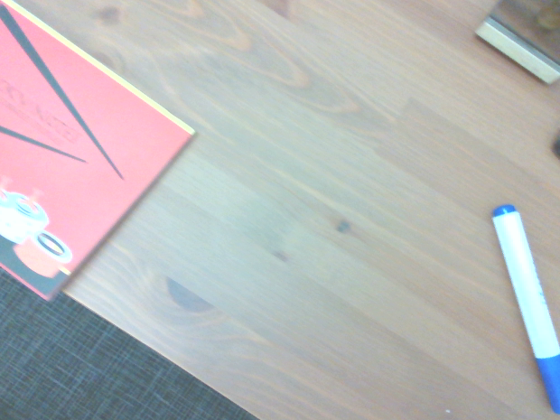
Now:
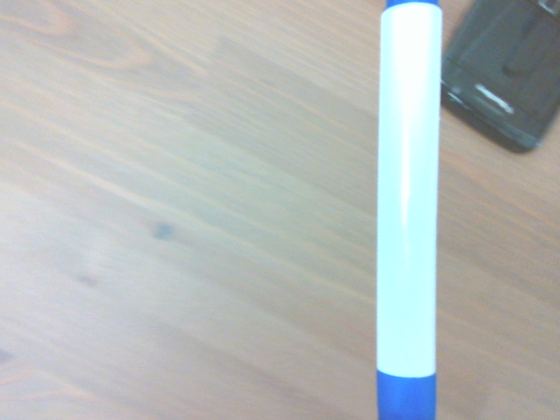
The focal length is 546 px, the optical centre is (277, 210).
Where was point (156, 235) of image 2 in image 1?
[337, 228]
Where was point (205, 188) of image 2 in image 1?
[379, 199]
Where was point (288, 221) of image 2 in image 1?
[440, 230]
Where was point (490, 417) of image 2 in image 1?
out of view
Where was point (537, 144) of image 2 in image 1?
out of view
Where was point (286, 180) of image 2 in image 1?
[440, 199]
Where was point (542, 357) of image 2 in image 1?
out of view
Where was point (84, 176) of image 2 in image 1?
[291, 182]
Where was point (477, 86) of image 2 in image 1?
out of view
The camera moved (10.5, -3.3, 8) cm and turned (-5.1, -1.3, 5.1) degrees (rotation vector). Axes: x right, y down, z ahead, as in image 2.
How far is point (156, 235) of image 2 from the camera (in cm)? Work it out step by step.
In image 1: (337, 228)
Lens distortion: small
Without the rotation = (337, 228) rotated by (5.1, 1.3, -5.1) degrees = (349, 173)
Disparity in x = 349 - 156 = 193 px
Pixels from centre = 349 - 277 = 72 px
Depth = (focal length · move right - pixels from centre · move ahead) / disparity = (546 · 10.5 - 72 · 8) / 193 = (5733 - 576) / 193 = 5157 / 193 = 26.7 cm
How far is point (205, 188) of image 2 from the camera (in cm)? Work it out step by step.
In image 1: (379, 199)
Lens distortion: small
Without the rotation = (379, 199) rotated by (5.1, 1.3, -5.1) degrees = (389, 140)
Disparity in x = 389 - 205 = 184 px
Pixels from centre = 389 - 277 = 112 px
Depth = (focal length · move right - pixels from centre · move ahead) / disparity = (546 · 10.5 - 112 · 8) / 184 = (5733 - 896) / 184 = 4837 / 184 = 26.3 cm
